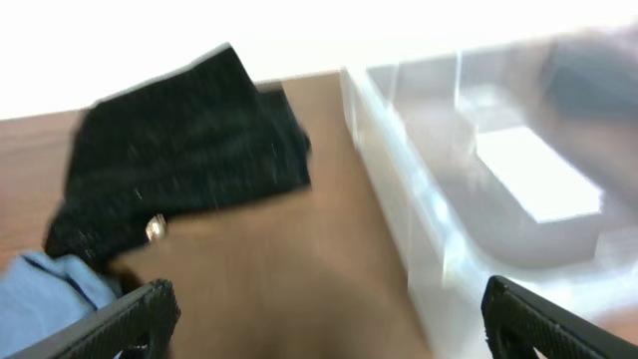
how far is the hand from the container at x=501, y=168 at the finger tips
(Unit: mm) 342 millimeters
If I'm looking through this camera, how far away is the blue cloth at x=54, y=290 in mm? 204 millimeters
Going 100 millimeters along the direction the fingers point: short of the black garment at x=191, y=145 still? yes
Must the end effector translate rightward to align with the blue cloth? no
Lateral offset direction of the black garment at x=191, y=145 relative to the TCP: left or right? left
